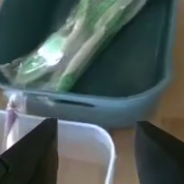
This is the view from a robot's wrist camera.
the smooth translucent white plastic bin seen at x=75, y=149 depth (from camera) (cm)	26
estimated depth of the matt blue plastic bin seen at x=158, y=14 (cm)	32
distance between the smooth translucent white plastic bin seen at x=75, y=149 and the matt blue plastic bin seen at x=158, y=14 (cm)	16
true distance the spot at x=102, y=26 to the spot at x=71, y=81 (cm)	6
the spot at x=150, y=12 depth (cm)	32
